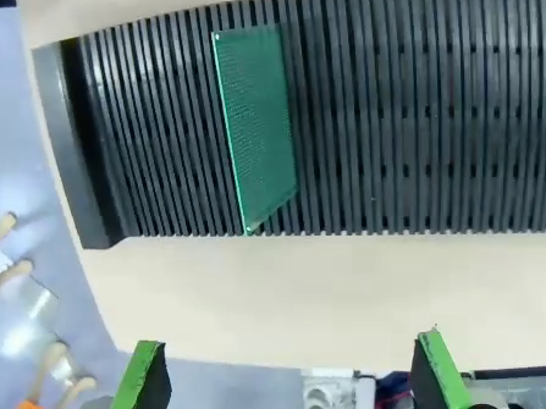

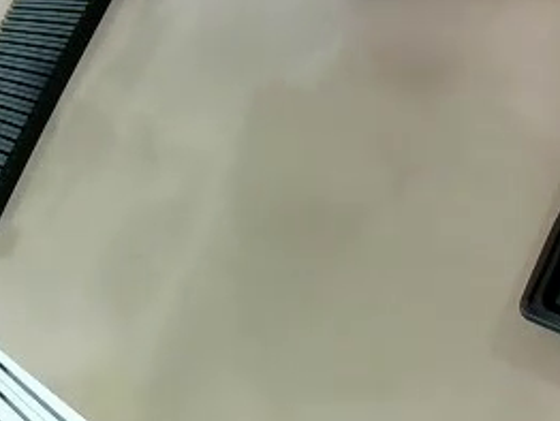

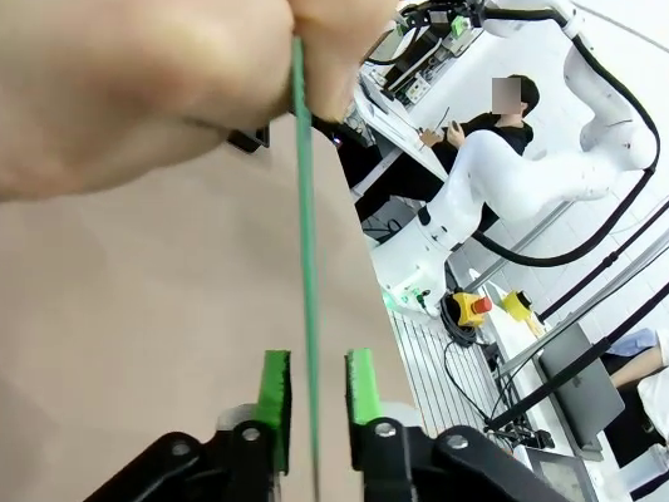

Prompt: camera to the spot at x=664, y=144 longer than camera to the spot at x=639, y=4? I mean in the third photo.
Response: No

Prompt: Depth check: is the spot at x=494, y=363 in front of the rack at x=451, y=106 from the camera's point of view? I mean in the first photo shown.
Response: No

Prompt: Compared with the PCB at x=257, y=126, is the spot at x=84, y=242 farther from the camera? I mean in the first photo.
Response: Yes

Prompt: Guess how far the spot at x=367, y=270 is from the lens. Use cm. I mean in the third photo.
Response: 65.2

